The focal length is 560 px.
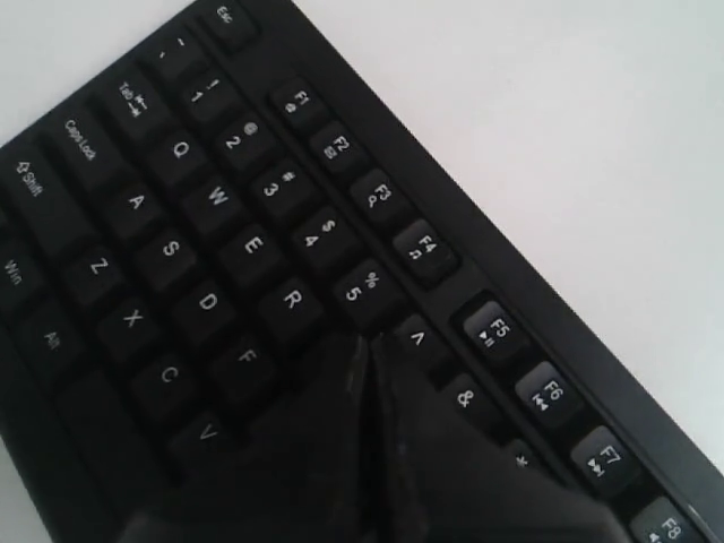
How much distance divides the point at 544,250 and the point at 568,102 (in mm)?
50

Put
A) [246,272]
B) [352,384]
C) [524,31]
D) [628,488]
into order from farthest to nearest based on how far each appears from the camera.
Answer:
[524,31] → [246,272] → [628,488] → [352,384]

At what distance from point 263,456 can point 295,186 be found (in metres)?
0.098

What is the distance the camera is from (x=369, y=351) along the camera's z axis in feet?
0.349

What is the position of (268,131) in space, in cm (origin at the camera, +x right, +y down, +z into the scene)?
(-2.7, -3.4, 16.2)

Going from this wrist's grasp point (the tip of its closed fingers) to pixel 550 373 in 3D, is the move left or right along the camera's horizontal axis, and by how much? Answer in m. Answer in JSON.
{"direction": "right", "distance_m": 0.045}

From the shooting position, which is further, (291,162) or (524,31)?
(524,31)

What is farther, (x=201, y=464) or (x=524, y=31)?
(x=524, y=31)

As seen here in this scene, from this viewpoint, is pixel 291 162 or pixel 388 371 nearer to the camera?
pixel 388 371

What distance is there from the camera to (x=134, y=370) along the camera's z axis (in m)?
0.151

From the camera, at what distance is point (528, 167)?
0.580ft

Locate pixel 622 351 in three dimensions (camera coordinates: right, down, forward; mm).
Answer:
(76, 29, 162)

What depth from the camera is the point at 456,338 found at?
0.475 ft

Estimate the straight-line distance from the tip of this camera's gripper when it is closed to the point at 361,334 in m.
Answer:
0.028

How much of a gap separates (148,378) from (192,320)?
0.74 inches

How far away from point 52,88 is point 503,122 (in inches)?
6.02

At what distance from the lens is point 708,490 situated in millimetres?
132

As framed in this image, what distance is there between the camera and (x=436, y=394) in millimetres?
90

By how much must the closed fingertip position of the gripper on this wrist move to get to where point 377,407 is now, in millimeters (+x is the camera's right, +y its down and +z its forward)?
(1, -7, -26)

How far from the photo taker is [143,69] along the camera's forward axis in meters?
0.172

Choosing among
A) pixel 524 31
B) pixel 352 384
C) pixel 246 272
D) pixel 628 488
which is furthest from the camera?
pixel 524 31

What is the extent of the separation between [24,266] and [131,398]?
0.051m

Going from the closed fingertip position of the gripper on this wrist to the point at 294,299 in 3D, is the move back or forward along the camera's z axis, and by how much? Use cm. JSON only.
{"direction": "forward", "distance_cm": 2.9}

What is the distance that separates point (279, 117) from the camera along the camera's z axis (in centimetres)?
16.4

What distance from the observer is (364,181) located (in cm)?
15.5

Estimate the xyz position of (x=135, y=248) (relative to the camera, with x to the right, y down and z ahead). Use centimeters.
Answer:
(-6.4, 0.0, 15.9)

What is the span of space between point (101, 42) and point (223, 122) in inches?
2.70
